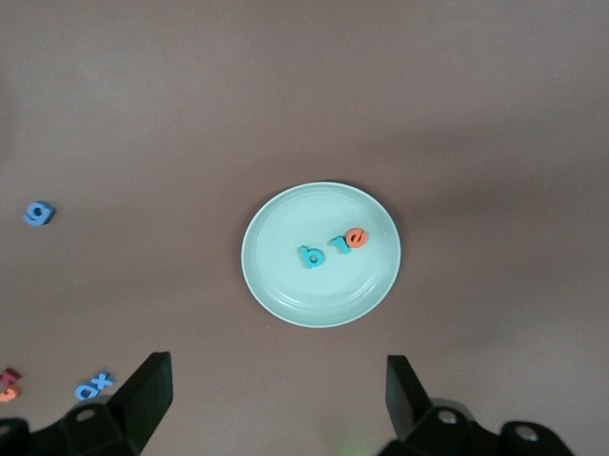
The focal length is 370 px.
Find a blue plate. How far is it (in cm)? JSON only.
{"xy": [328, 294], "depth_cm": 49.9}
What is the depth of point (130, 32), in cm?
39.0
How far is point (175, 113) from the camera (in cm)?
41.9
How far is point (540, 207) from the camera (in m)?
0.466
